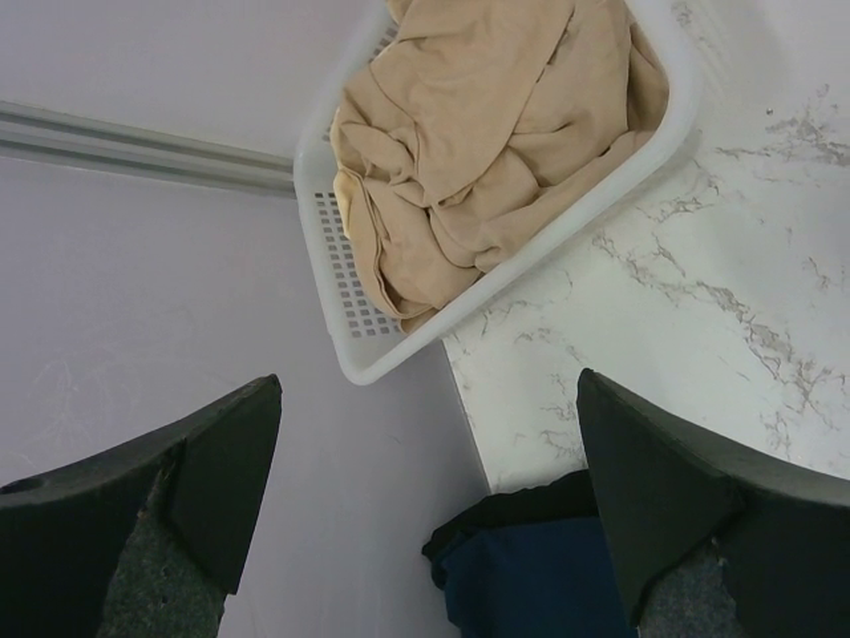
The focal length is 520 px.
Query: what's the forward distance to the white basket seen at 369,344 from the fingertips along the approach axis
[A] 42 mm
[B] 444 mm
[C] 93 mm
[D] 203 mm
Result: D
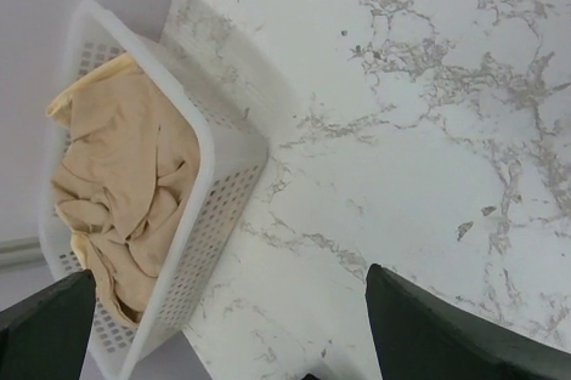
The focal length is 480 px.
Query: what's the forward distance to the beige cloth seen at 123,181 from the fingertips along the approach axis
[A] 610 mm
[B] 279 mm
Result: B
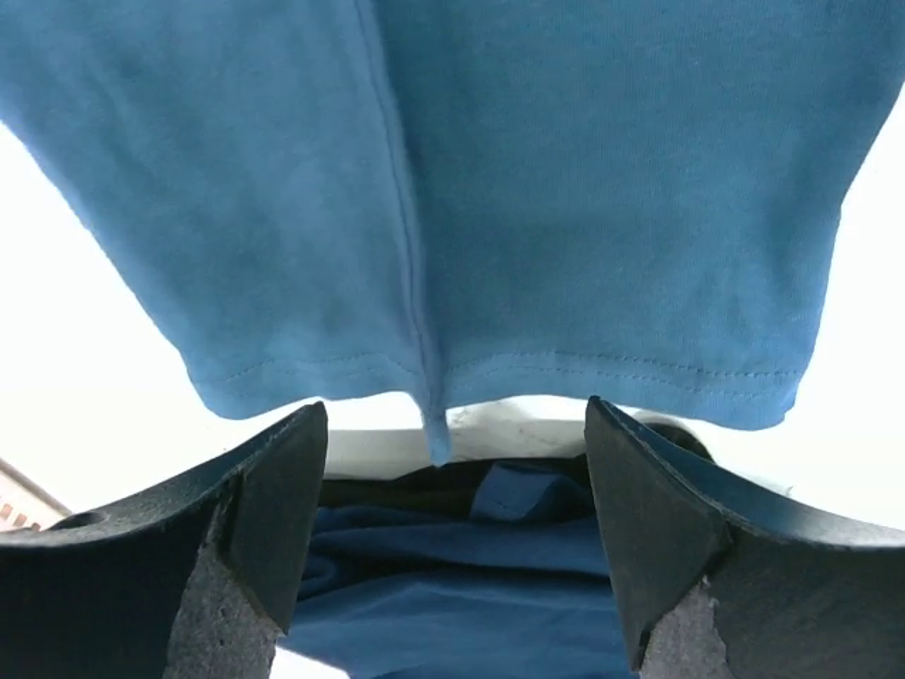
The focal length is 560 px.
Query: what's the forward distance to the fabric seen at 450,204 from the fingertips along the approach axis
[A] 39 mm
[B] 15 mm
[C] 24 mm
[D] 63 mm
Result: A
